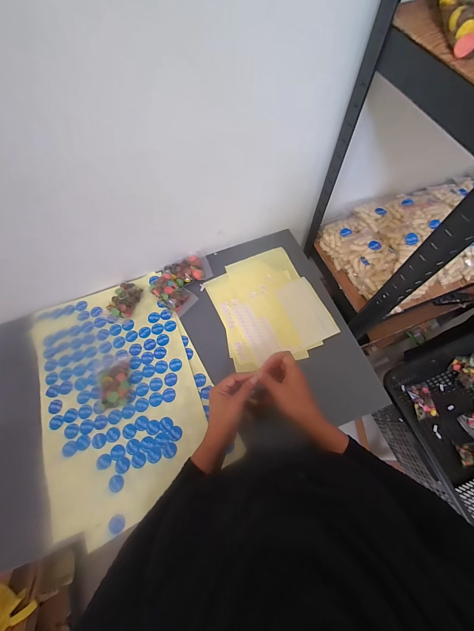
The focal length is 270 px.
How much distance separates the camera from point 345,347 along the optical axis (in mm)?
589

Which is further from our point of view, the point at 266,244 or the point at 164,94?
the point at 266,244

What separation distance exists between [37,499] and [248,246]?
2.304 ft

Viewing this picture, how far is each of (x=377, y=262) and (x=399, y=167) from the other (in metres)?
0.304

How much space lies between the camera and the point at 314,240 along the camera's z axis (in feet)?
2.427

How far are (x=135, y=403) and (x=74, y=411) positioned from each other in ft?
0.405

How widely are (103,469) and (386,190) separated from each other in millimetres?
962

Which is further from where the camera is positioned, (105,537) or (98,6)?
(105,537)

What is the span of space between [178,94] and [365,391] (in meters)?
0.663

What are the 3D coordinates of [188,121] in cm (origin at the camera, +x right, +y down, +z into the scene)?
(-9.1, -36.7, 50.7)

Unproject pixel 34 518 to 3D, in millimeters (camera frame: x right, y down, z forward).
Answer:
(-374, 375, 497)

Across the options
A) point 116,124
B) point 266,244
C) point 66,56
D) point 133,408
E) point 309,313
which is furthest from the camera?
point 266,244

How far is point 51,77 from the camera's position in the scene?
0.348 metres

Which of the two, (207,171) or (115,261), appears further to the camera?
(115,261)

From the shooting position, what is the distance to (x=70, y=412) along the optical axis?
1.792 feet

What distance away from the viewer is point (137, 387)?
563mm

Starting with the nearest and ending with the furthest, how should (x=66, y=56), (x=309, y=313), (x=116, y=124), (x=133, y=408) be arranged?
(x=66, y=56)
(x=116, y=124)
(x=133, y=408)
(x=309, y=313)

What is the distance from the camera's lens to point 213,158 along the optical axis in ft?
1.859

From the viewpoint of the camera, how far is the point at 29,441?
548 mm

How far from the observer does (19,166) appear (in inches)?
14.43

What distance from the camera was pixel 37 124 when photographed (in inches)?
14.06

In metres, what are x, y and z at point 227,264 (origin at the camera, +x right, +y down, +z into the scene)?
(-0.024, -0.133, 0.692)

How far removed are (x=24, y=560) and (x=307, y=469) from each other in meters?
0.505
